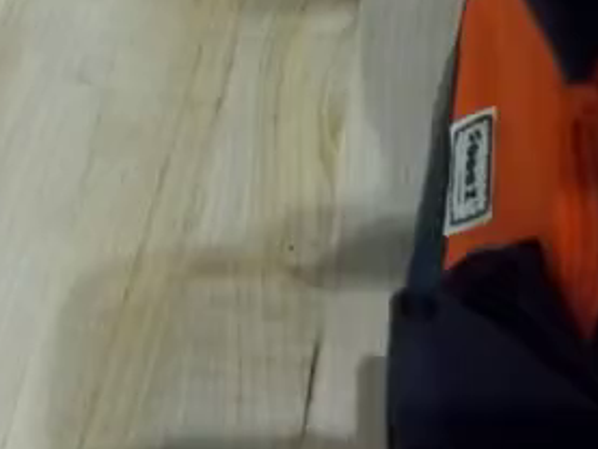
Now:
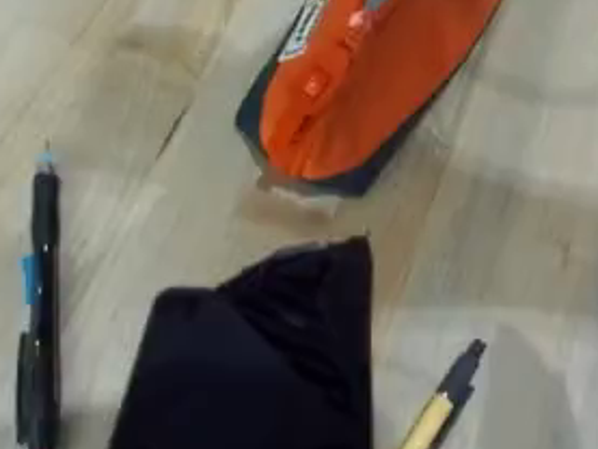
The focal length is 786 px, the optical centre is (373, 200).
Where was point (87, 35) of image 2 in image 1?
[143, 273]
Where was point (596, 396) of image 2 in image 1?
out of view
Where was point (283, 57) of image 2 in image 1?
[451, 226]
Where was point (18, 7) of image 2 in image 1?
[35, 264]
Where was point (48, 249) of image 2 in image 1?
out of view
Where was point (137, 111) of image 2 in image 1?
[249, 368]
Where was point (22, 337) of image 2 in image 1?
out of view
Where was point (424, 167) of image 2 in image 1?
out of view
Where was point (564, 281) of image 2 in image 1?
out of view
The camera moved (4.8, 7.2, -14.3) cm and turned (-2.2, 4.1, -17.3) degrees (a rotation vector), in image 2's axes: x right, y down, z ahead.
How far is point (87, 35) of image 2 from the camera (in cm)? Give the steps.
In image 1: (143, 273)
Lens distortion: small
With the camera's turn undone = (143, 273) rotated by (2.2, -4.1, 17.3) degrees = (75, 163)
Parallax in y = 163 − 35 = 128 px
Pixels from centre = 163 − 200 = -37 px
Depth = (focal length × move down − pixels from centre × move ahead) ÷ parallax = (786 × 7.2 − (-37) × (-14.3)) ÷ 128 = (5659.2 − 529.1) ÷ 128 = 5130.1 ÷ 128 = 40.1 cm
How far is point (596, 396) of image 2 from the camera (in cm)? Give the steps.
In image 1: out of view, so can't triangulate
Depth by eye ≈ 38.7 cm
